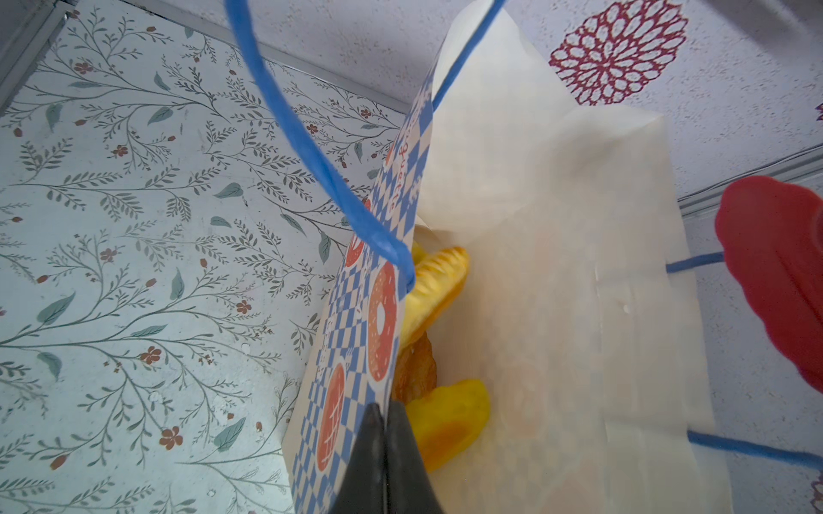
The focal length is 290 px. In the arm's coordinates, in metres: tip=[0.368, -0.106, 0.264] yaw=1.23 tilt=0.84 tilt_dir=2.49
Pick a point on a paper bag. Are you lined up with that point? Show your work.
Paper bag: pixel (501, 197)
Where the gripper would land if it went straight down: (311, 378)
Error right in the image ≈ 0.142 m
Error up in the image ≈ 0.147 m
Image right, in the arm's axes = (cos(yaw), sin(yaw)) = (cos(1.23), sin(1.23)) = (0.334, 0.942)
Image up, in the arm's axes = (-sin(yaw), cos(yaw)) = (-0.942, 0.334)
Move = error right × image right + error up × image up = 0.142 × (0.334, 0.942) + 0.147 × (-0.942, 0.334) = (-0.091, 0.183) m
New position = tip + move = (0.368, -0.106) + (-0.091, 0.183) = (0.277, 0.077) m
Distance to move = √((-0.091)² + 0.183²) = 0.204 m
Lined up (within 0.02 m)? 0.204 ≥ 0.02, so no
